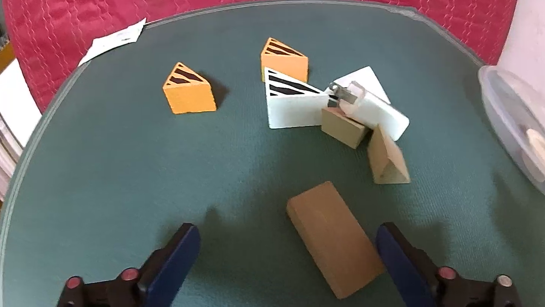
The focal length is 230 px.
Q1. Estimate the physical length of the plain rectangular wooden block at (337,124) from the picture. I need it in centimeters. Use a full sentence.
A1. In real life, the plain rectangular wooden block at (337,124) is about 3.3 cm long.

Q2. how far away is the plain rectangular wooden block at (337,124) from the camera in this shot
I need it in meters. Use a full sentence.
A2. From where the picture was taken, the plain rectangular wooden block at (337,124) is about 0.157 m away.

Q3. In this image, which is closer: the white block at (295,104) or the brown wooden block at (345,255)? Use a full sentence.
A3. Weighing the white block at (295,104) against the brown wooden block at (345,255) for camera distance, the nearer is the brown wooden block.

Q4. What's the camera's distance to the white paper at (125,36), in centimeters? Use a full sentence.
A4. Looking through the camera, the white paper at (125,36) is about 32.2 cm away.

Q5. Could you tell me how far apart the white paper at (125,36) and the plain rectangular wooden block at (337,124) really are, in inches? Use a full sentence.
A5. In the real scene, the white paper at (125,36) and the plain rectangular wooden block at (337,124) are separated by 17.5 in, point to point.

